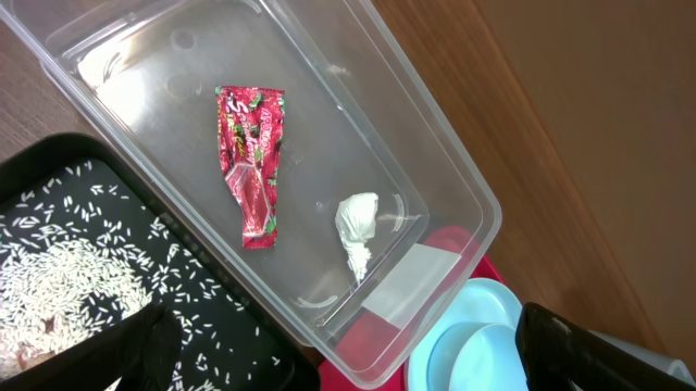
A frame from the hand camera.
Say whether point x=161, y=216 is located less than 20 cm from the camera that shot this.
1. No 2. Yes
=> 1.
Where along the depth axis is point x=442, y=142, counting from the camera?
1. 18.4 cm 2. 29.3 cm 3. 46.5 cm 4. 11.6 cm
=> 2.
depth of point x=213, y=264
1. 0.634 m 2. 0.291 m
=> 2.
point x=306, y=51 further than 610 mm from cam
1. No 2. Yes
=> 1.
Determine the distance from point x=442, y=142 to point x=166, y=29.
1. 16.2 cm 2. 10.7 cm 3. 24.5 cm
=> 3.
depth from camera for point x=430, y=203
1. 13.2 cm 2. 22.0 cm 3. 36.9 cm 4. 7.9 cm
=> 3.
